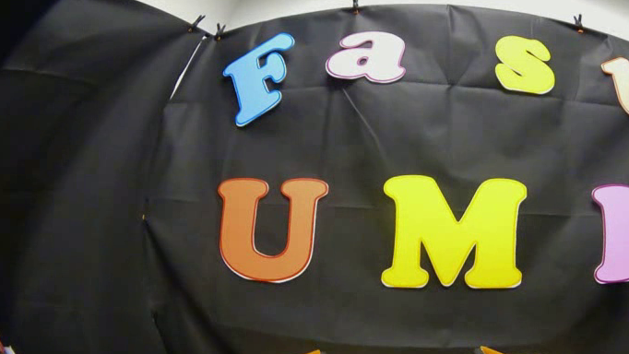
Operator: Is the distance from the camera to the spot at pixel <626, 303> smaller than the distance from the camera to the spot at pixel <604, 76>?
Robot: Yes
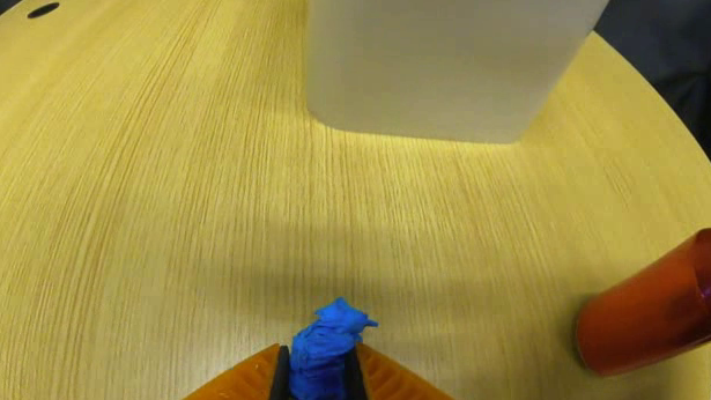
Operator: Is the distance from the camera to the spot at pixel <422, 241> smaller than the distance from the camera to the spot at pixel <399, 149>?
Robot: Yes
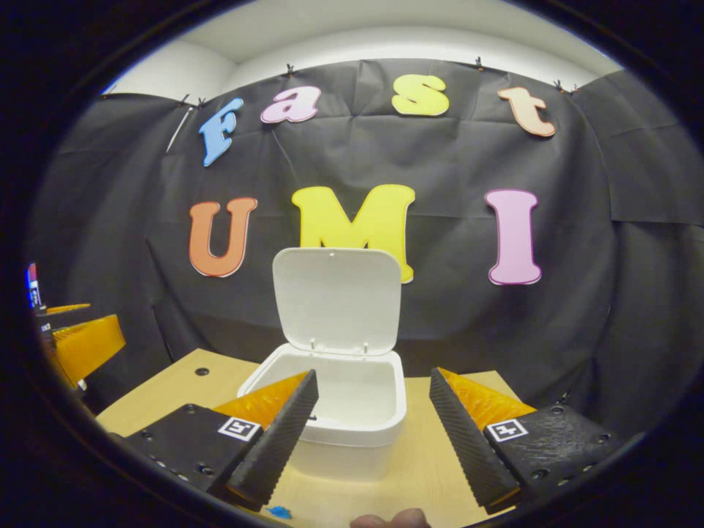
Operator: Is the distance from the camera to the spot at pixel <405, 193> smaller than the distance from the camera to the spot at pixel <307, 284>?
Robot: No
